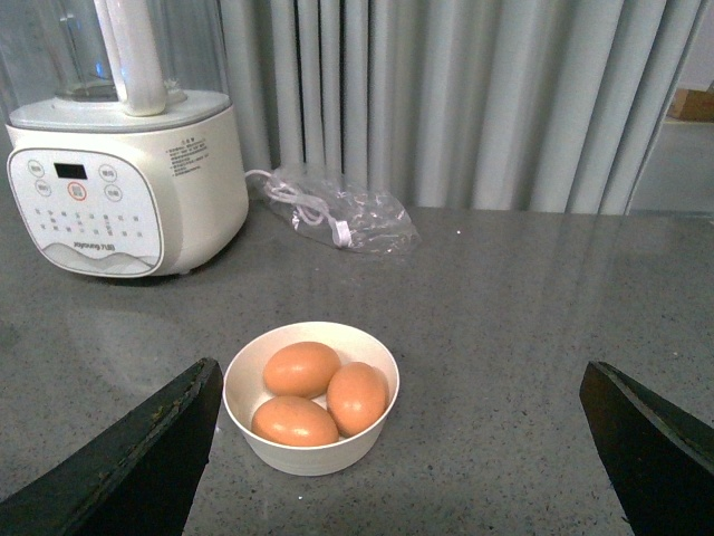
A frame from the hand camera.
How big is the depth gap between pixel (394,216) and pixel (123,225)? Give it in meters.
0.150 m
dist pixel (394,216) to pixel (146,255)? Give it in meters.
0.299 m
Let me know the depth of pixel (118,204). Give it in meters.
0.420 m
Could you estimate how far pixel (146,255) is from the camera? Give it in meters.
0.448 m
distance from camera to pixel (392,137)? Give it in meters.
0.661 m
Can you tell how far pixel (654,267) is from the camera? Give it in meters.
0.544 m
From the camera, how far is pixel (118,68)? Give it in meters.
0.397 m
